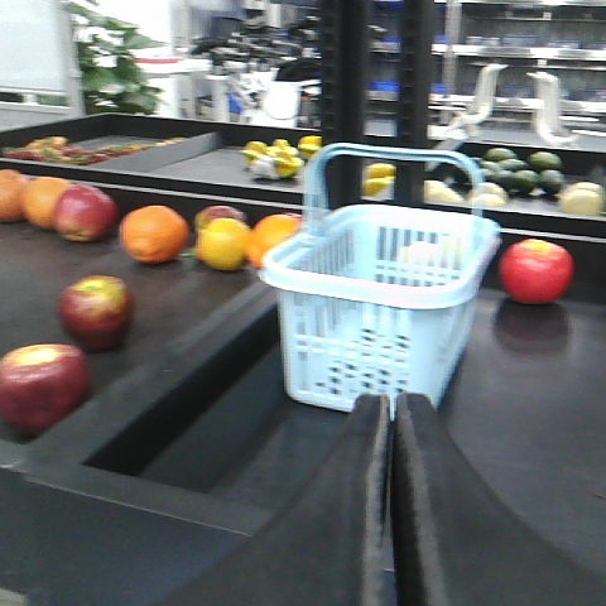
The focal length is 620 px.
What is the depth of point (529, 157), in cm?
170.9
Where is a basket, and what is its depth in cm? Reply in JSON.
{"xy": [386, 259], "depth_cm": 80.6}
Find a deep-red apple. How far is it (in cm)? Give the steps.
Position in the image: (95, 309)
Edges: (95, 275), (95, 350)
Apparent span = 350 - 275 = 75 px
Actual span ≈ 8.4 cm
Depth = focal length * actual span / apparent span = 620 * 8.4 / 75 = 69.4 cm
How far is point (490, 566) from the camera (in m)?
0.065
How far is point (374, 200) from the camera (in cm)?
115.7
